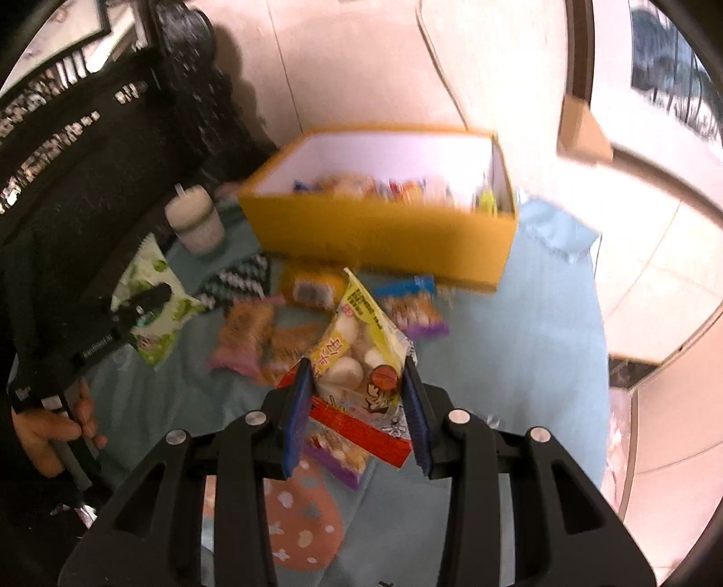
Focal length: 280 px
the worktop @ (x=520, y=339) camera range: 26.4 cm
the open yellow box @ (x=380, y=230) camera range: 28.5 cm
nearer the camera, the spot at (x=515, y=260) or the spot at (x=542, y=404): The spot at (x=542, y=404)
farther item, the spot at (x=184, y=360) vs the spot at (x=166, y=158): The spot at (x=166, y=158)
